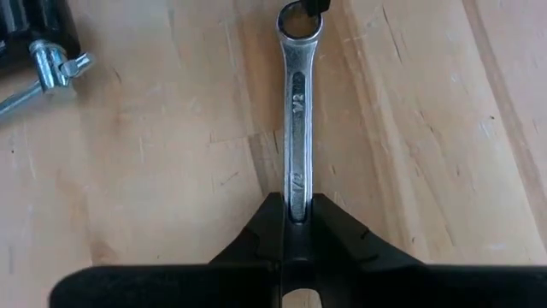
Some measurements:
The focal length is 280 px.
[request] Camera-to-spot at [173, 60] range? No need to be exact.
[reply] 12cm
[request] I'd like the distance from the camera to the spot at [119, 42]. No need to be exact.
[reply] 12cm
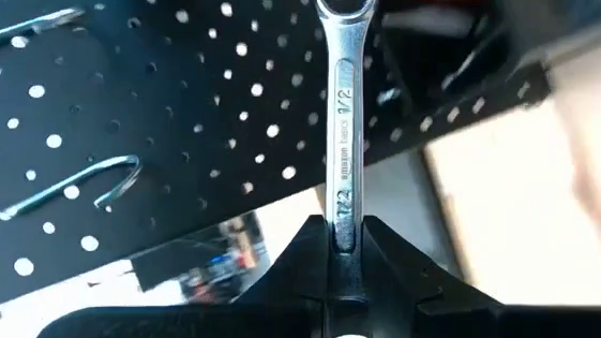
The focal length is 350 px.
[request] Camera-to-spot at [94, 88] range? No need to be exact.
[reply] 18cm
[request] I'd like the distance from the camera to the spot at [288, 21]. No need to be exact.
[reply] 22cm
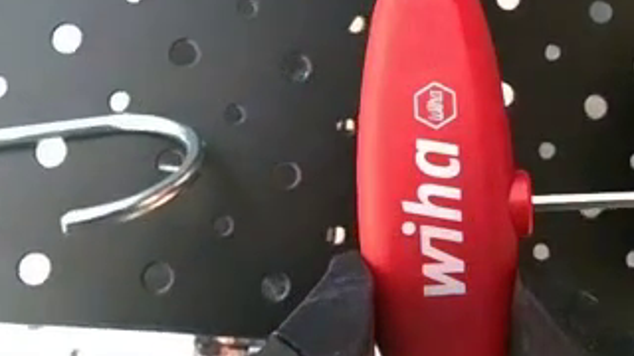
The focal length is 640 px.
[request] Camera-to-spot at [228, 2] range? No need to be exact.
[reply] 15cm
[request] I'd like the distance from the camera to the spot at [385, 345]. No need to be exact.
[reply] 7cm
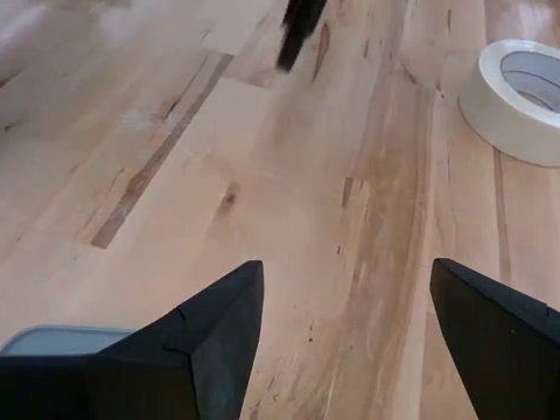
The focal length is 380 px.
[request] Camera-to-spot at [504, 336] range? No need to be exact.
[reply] 7cm
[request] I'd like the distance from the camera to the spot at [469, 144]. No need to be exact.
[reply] 28cm
